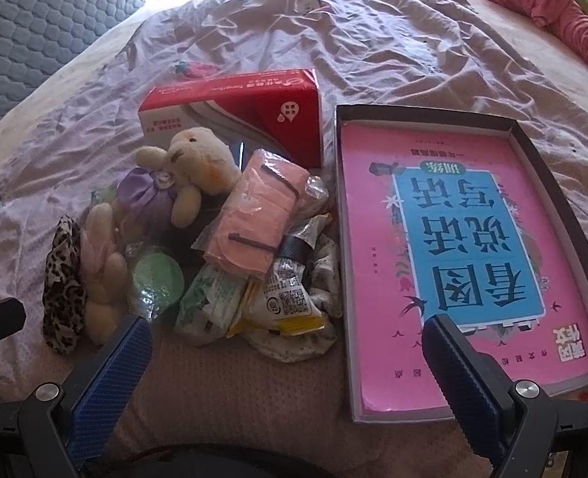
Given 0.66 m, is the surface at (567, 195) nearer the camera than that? yes
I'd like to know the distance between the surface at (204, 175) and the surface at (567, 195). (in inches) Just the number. 14.8
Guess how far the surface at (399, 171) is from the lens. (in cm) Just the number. 31.9
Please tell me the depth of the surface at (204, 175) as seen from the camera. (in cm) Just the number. 22.1
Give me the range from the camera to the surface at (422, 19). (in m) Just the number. 0.594
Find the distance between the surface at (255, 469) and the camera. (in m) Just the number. 0.188
